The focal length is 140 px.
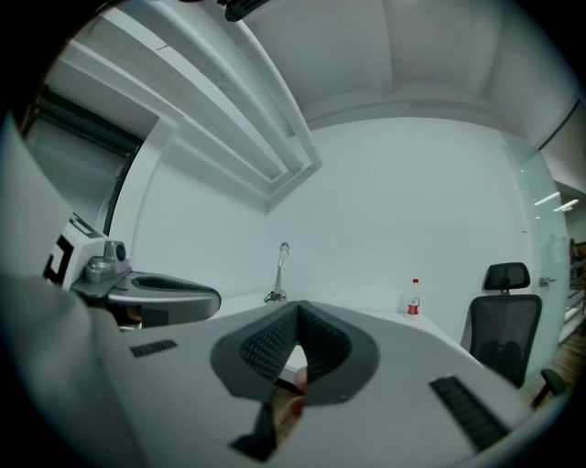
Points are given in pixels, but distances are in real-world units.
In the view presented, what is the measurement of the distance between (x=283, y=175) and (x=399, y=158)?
1.02 meters

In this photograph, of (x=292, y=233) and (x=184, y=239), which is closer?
(x=184, y=239)

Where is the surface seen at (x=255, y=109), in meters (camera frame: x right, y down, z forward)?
(-0.235, -0.731, 0.643)

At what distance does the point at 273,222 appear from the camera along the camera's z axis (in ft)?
4.02

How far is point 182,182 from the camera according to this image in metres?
0.64

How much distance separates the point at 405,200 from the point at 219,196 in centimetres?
126.5

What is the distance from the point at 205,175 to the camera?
765mm

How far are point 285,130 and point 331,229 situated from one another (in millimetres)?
1320

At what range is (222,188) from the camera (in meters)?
0.88

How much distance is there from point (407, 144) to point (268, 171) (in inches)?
49.63

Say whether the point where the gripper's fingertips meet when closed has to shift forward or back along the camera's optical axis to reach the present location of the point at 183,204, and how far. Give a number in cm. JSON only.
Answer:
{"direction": "forward", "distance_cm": 54.4}

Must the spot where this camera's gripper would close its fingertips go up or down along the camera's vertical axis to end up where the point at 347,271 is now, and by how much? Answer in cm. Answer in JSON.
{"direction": "down", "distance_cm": 20.4}

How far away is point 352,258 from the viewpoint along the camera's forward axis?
872mm

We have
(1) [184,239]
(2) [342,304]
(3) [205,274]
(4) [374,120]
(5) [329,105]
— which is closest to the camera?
(1) [184,239]

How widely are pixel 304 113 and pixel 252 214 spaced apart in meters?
1.60

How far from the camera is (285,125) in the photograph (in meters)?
1.40

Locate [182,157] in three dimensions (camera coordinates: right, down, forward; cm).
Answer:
(-66.3, -44.0, 62.1)

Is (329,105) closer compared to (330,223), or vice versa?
(330,223)

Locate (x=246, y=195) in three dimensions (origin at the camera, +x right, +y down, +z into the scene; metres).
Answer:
(-0.400, -0.306, 1.079)

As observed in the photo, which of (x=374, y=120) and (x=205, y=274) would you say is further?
(x=374, y=120)

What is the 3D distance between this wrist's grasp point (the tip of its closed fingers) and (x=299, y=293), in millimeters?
965

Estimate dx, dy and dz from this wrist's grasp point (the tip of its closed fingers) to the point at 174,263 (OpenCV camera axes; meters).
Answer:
(-0.640, 0.115, 0.486)

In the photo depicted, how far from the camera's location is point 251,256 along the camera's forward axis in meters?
1.10

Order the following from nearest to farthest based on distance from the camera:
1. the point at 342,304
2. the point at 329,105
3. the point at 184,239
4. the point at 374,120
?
the point at 184,239
the point at 342,304
the point at 374,120
the point at 329,105

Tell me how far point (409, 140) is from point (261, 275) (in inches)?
67.51

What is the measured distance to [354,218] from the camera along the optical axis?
0.92 m

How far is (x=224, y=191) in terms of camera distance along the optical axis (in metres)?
0.90
